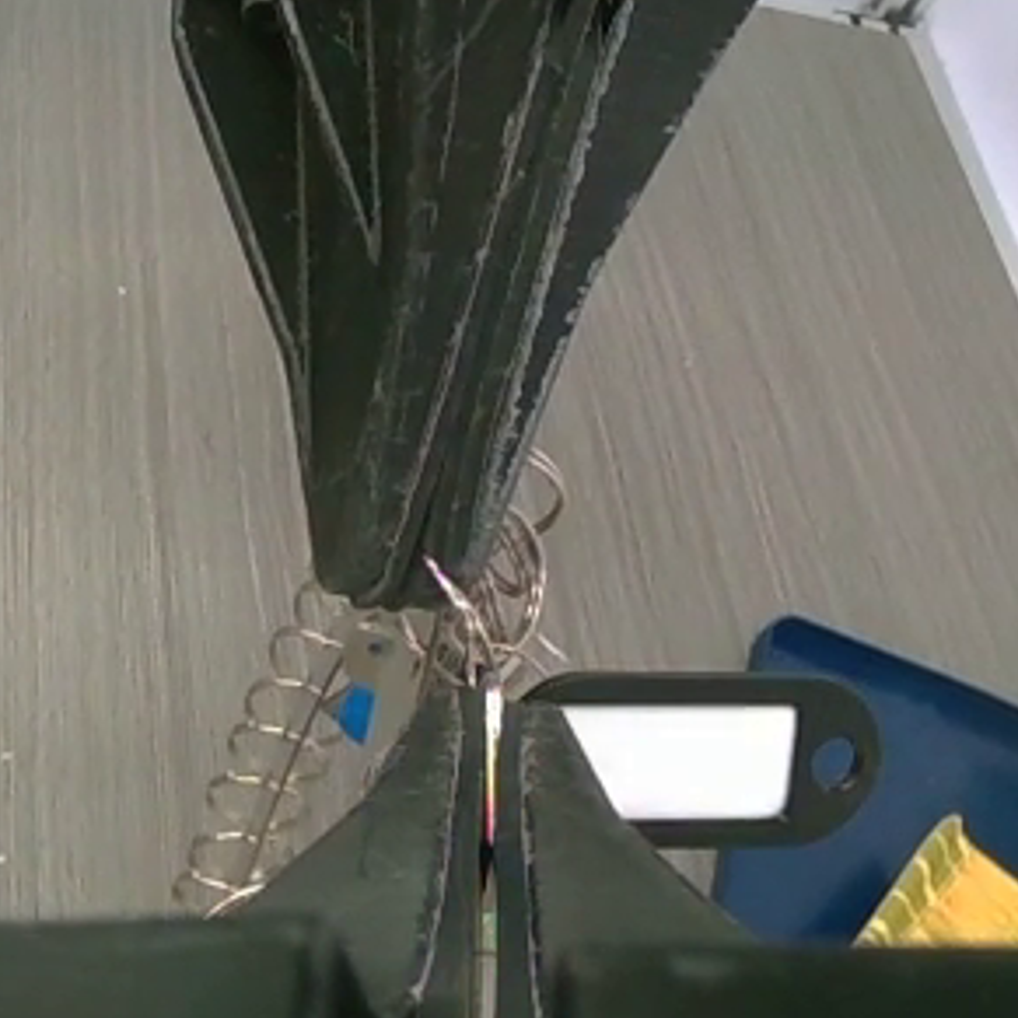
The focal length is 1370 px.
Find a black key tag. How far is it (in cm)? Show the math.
Pixel: (704, 760)
Edge pixels: (704, 673), (704, 848)
Apparent span = 848 - 673 = 175 px
Physical span ≈ 2.2 cm
Depth = focal length × physical span / apparent span = 1370 × 2.2 / 175 = 17.2 cm
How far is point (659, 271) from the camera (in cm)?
67.0
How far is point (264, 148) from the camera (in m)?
0.17
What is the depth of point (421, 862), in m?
0.09
